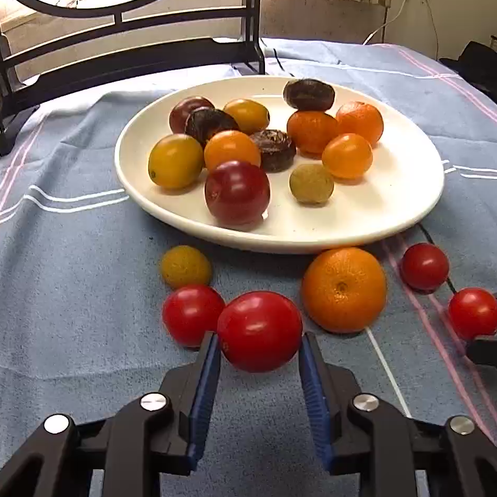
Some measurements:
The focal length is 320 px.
Input: For an observer opposite the camera and looking at it, does the yellow-orange round fruit seen at [229, 145] appear to the left of the orange seen at [342, 285]?
[A] no
[B] yes
Output: [A] no
Input: For someone standing across from the camera and looking straight back at it, is the orange seen at [342, 285] to the right or left of the yellow-orange round fruit seen at [229, 145]?
[A] right
[B] left
Output: [B] left
